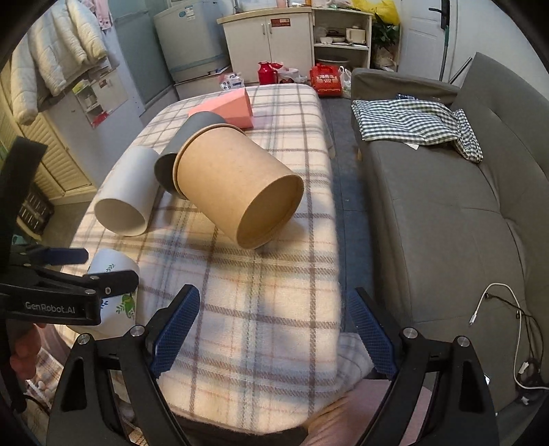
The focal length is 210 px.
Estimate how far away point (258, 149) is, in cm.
15.9
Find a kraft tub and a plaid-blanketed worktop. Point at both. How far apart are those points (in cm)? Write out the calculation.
Kraft tub: pixel (233, 185), depth: about 14.0 cm
Plaid-blanketed worktop: pixel (261, 309), depth: about 16.2 cm
Difference across the image: about 9.5 cm
Depth difference = 16.2 - 14.0 = 2.2 cm
Straight-line distance = sqrt(difference across the image^2 + depth difference^2) = sqrt(9.5^2 + 2.2^2) = 9.8 cm
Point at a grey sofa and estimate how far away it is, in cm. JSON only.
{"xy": [446, 213], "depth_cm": 41.4}
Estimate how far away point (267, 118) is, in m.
0.32
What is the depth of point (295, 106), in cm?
33.7
